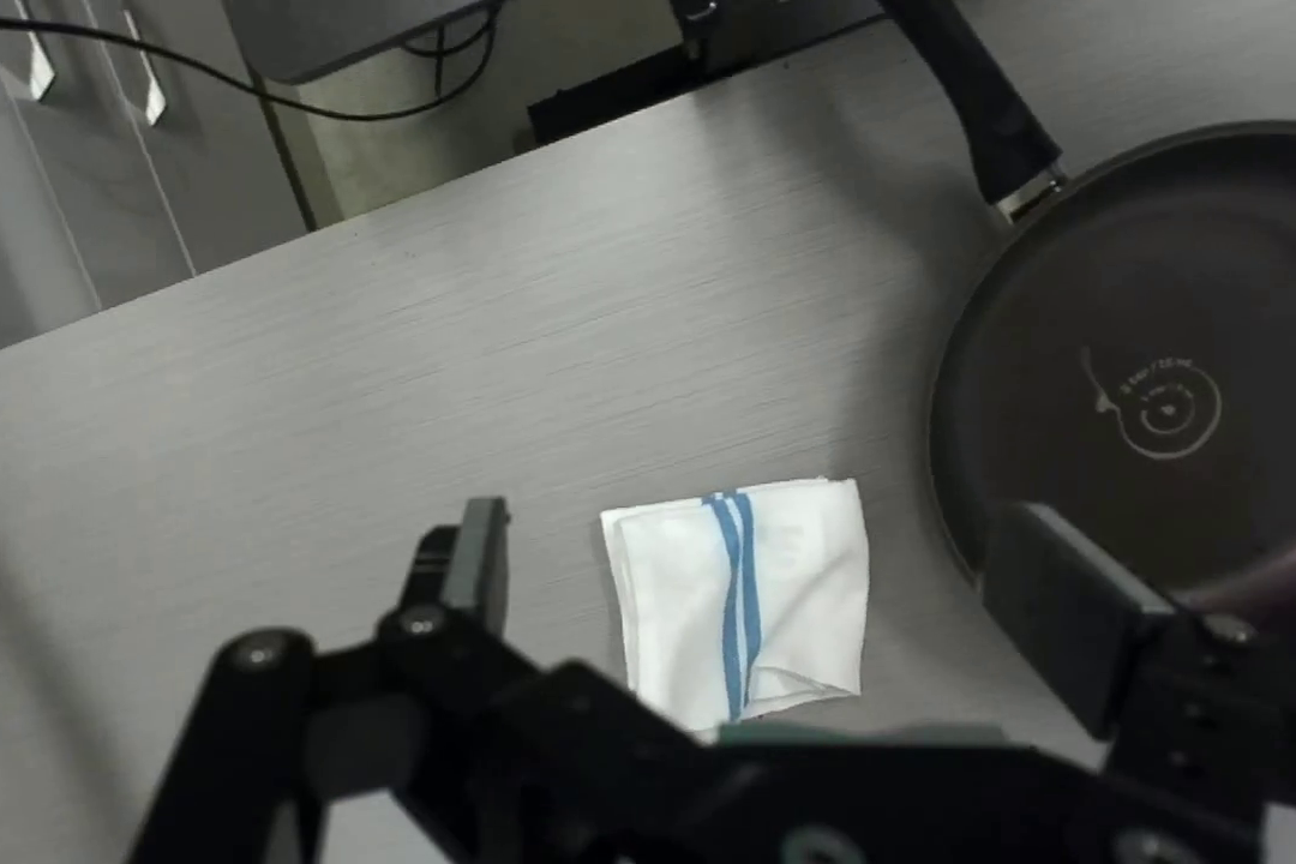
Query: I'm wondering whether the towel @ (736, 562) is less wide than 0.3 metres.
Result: Yes
